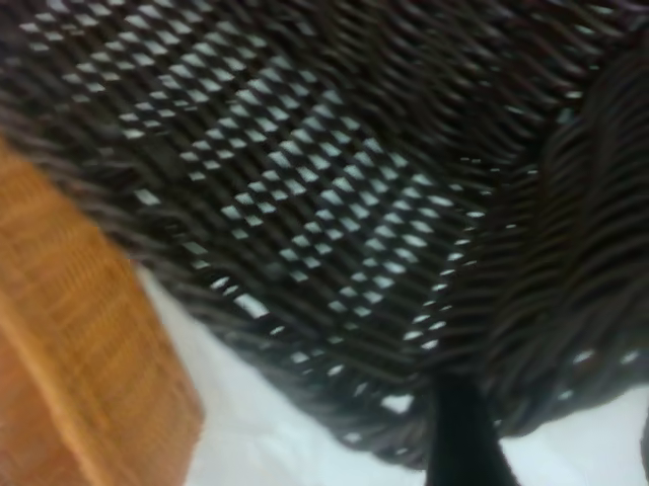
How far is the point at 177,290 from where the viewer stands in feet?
0.558

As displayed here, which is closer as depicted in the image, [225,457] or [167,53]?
[167,53]

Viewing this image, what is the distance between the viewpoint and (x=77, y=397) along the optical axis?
0.312 m

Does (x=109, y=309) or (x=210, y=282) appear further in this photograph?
(x=109, y=309)

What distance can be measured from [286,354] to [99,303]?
0.665 feet

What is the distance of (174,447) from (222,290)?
0.855 ft

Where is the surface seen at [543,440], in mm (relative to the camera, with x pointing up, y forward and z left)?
(-78, 250, -90)

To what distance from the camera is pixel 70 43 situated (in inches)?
7.58

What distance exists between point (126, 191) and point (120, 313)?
19.6 centimetres

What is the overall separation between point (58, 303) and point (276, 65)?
0.172 m

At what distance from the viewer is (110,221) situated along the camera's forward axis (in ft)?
0.561

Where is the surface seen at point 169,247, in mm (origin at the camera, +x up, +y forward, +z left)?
(0, 172, 41)

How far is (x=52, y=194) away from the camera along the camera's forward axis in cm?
31.1

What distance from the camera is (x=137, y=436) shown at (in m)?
0.358

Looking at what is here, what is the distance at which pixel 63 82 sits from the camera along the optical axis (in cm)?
18.4

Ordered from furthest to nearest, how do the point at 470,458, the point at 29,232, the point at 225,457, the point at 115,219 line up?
1. the point at 225,457
2. the point at 29,232
3. the point at 115,219
4. the point at 470,458

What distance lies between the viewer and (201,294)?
17.0 centimetres
